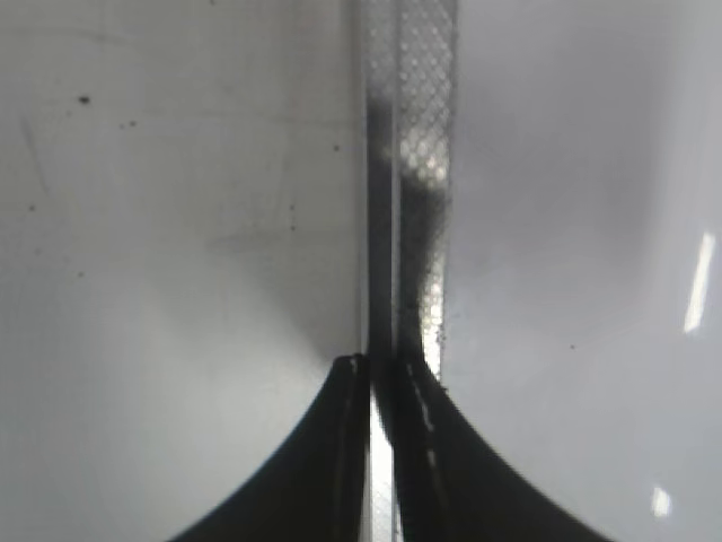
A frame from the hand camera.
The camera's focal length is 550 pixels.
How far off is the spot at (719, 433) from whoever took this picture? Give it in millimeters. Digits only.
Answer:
153
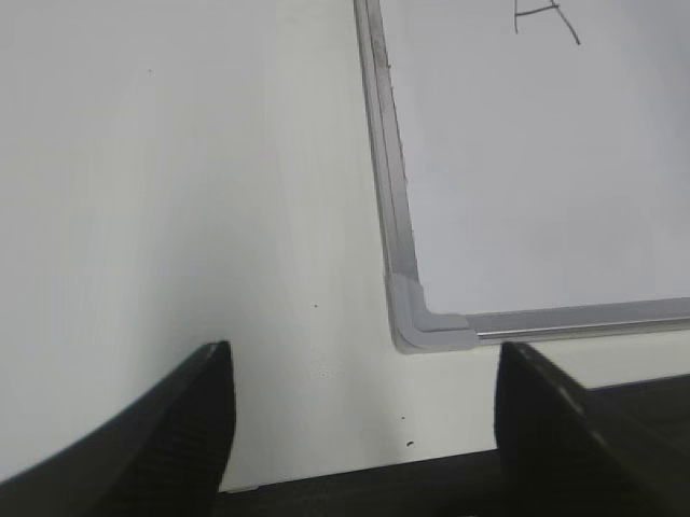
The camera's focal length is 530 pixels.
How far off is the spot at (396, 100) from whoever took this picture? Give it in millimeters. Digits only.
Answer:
411
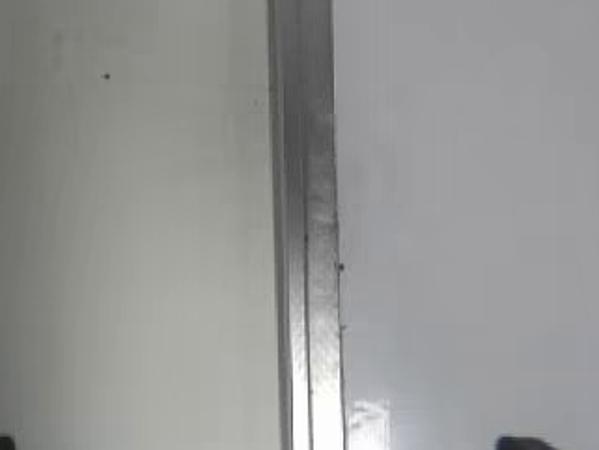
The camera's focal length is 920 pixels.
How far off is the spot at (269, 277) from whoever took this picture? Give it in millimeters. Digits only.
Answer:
307
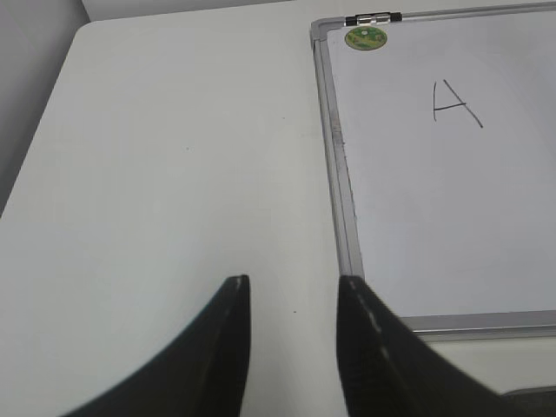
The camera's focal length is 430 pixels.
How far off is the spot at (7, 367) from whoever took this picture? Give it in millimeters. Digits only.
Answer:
355
